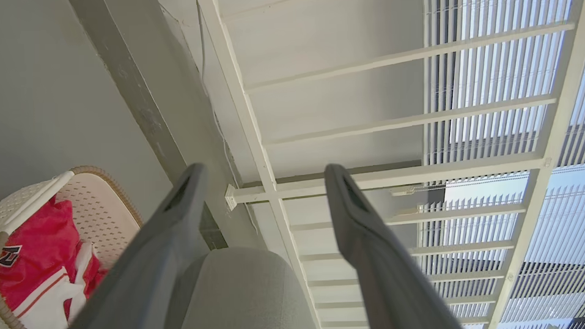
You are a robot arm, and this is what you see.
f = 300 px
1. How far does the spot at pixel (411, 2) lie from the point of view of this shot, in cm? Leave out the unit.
90.3
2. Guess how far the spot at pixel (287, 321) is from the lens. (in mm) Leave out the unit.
648
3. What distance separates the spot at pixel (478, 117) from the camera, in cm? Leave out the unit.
93.2
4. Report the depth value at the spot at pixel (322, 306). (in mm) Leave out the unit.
1447
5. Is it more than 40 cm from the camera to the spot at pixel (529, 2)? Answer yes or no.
Yes.
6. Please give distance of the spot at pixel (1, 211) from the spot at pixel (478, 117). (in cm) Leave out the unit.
110.5
